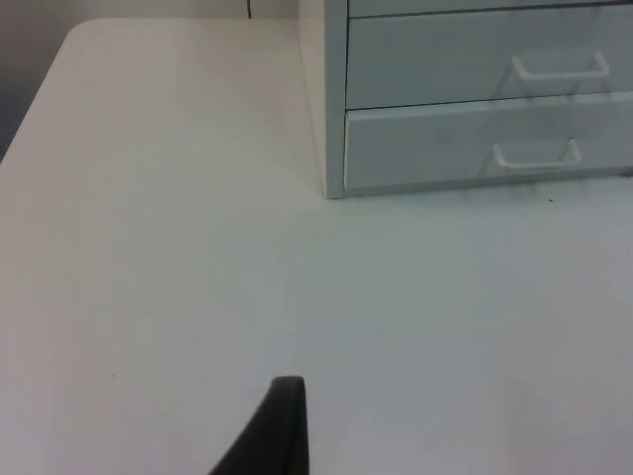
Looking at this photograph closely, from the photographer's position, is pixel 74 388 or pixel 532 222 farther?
pixel 532 222

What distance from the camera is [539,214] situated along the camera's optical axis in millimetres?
532

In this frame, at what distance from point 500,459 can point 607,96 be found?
293mm

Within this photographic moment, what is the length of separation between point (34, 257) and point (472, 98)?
1.230 ft

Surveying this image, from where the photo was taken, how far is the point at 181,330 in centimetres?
45.7

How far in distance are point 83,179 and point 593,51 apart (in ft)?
1.45

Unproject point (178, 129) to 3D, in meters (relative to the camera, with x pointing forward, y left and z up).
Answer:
(0.610, 0.142, 0.120)

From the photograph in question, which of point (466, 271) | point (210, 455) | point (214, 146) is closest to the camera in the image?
point (210, 455)

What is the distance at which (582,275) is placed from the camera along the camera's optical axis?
48.8 centimetres

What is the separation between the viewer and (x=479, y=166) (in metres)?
0.53

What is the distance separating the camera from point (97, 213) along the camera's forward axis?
53.4 cm

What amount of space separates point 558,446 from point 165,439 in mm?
256

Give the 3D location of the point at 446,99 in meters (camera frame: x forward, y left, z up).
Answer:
(0.473, -0.098, 0.116)

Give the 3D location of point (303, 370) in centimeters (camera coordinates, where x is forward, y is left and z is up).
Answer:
(43.4, 1.2, -8.7)

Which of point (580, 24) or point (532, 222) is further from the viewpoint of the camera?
point (532, 222)

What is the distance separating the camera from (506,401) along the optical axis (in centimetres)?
41.8

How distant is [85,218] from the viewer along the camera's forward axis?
1.739ft

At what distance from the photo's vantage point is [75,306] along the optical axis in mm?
470

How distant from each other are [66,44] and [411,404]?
1.886ft

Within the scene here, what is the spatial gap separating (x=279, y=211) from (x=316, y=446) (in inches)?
8.47

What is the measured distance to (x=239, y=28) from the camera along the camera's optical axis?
2.397 ft

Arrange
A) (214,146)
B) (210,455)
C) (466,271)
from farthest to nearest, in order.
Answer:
1. (214,146)
2. (466,271)
3. (210,455)

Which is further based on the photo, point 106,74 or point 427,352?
point 106,74
